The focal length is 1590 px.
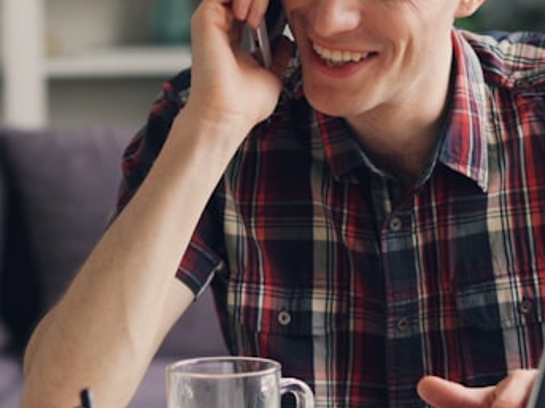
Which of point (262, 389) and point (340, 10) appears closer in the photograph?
point (262, 389)

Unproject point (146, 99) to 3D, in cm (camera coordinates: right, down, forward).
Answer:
(-30, -25, 374)

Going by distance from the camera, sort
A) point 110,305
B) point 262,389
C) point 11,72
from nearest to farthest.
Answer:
point 262,389 < point 110,305 < point 11,72

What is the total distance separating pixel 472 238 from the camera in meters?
1.56

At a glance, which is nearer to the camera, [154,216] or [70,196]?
[154,216]

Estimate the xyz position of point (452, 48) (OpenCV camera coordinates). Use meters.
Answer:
(0.18, -0.16, 1.60)

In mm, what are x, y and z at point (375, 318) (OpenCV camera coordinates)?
(102, 113, 1569)

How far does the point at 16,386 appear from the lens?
8.84 feet

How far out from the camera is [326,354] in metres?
1.57

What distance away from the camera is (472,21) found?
12.3ft

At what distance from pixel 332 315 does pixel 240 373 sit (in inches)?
18.0

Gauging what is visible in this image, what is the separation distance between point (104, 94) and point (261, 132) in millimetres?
2133

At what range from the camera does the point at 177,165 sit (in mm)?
1430

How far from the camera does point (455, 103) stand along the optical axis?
61.0 inches

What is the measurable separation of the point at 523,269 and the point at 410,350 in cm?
14

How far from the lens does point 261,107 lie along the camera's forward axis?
1491 mm

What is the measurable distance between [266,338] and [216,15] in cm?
33

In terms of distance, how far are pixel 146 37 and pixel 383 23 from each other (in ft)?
7.55

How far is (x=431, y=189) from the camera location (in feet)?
5.11

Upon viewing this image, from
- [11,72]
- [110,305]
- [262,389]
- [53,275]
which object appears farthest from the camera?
[11,72]

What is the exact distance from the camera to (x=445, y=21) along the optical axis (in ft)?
5.01

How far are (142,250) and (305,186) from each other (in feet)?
0.84
